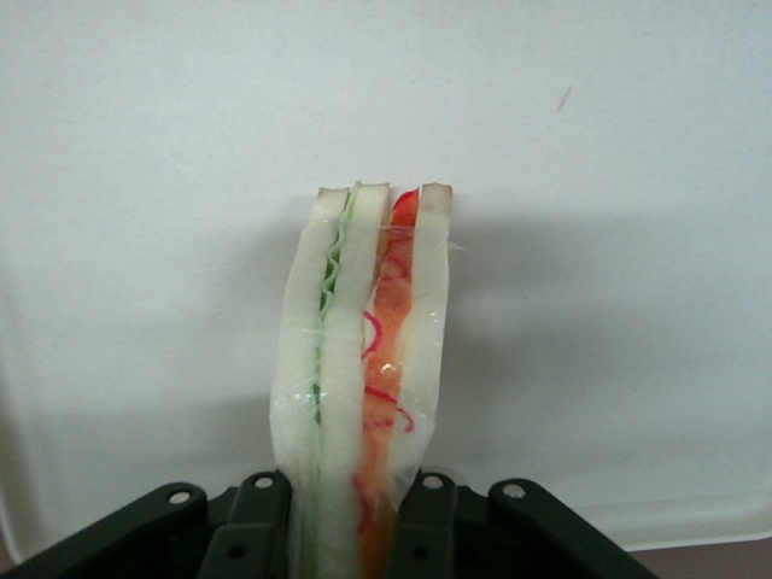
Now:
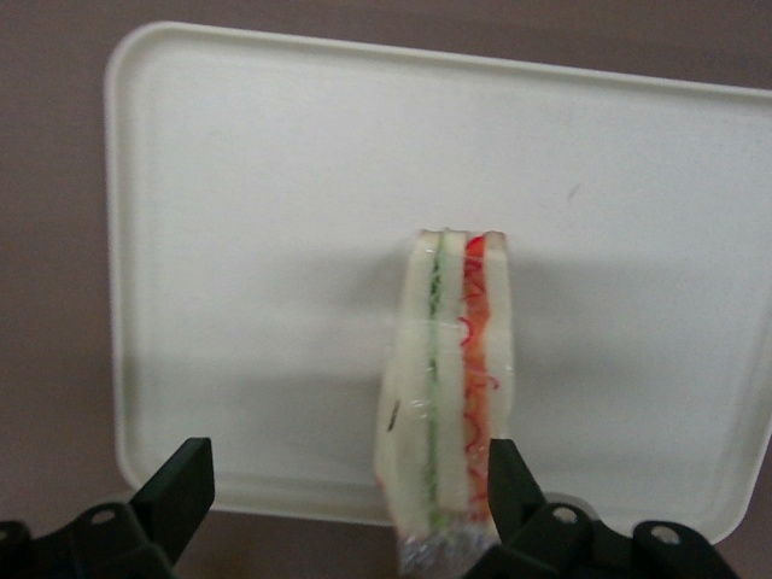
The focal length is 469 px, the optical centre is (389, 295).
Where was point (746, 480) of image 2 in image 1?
out of view
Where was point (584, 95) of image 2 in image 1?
out of view
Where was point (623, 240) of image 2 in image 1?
[637, 157]
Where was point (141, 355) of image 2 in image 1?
[17, 410]
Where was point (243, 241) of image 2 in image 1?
[125, 234]
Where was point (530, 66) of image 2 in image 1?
out of view
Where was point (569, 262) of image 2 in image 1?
[572, 196]
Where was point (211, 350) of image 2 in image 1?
[113, 387]
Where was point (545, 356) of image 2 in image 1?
[556, 325]
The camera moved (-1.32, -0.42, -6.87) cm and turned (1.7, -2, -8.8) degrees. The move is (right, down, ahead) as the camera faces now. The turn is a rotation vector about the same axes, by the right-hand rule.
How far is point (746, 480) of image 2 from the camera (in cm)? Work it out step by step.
Match in image 1: out of view, so can't triangulate
Depth ~ 29.1 cm
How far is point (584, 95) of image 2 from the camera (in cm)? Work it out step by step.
Match in image 1: out of view, so can't triangulate
Depth ~ 24.1 cm
